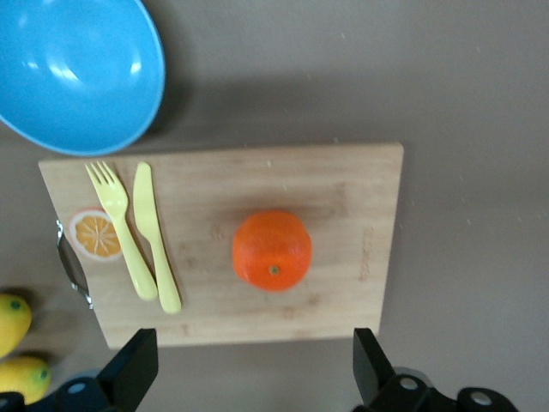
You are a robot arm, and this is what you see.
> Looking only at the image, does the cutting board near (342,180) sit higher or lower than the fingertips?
Higher
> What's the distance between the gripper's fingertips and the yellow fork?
Roughly 8.4 inches
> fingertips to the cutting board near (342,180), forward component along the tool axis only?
Roughly 6.2 inches
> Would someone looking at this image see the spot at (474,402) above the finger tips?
No
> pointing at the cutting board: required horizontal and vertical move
Right: 2.8 inches, then up: 3.0 inches
